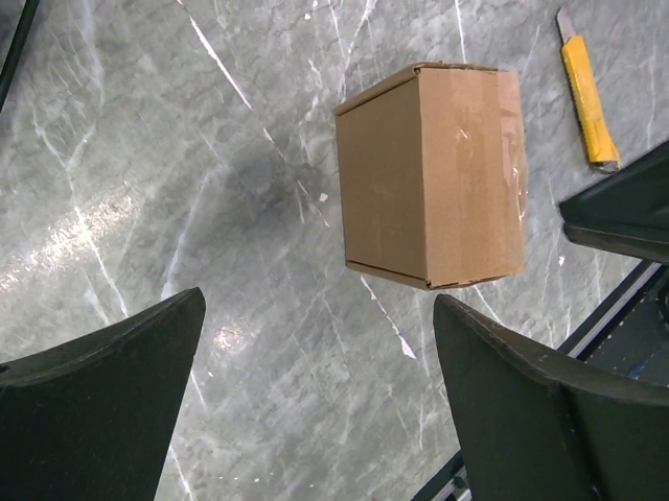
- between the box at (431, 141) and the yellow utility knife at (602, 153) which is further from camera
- The yellow utility knife, it's more distant.
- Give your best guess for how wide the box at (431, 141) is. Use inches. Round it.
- Looks like 5 inches.
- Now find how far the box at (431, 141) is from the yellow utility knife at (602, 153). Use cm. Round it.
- My estimate is 26 centimeters.
